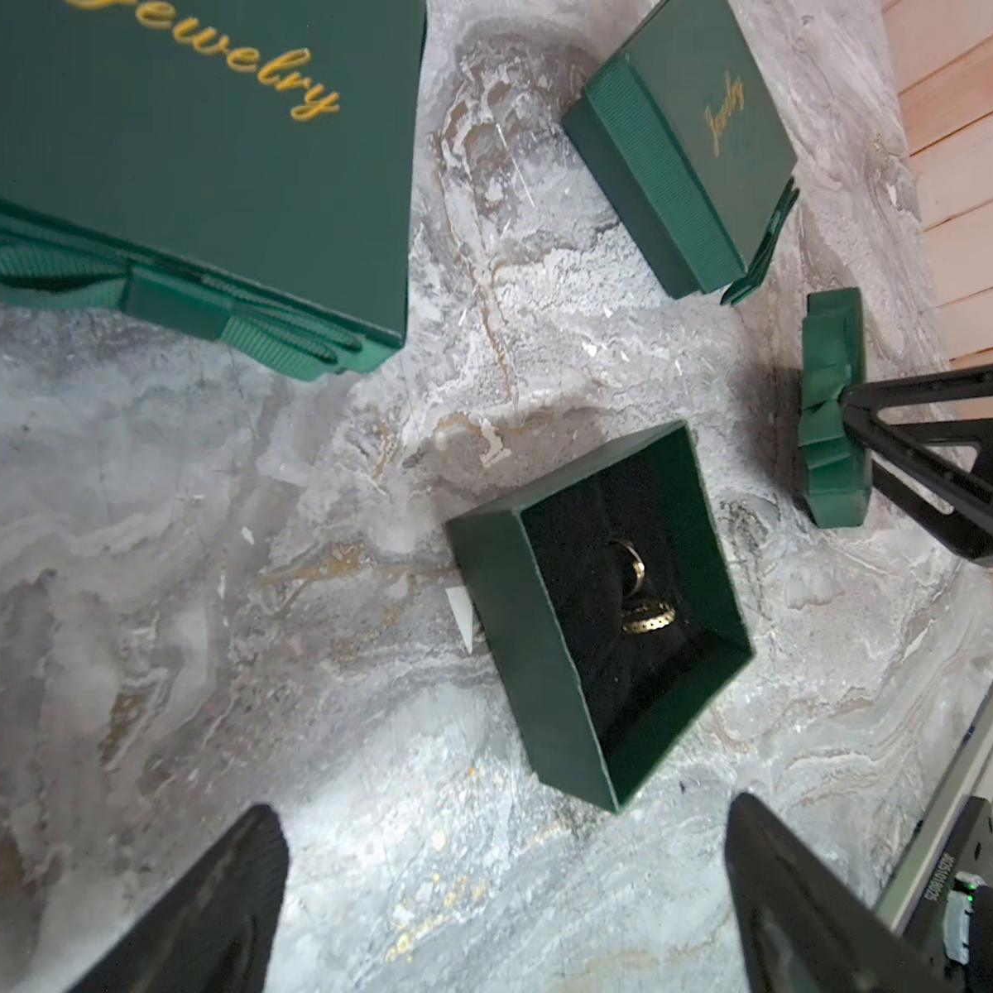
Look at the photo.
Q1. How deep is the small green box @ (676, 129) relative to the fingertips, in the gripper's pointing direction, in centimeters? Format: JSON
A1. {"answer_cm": 16.0}

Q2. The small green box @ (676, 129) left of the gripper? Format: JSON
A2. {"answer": false}

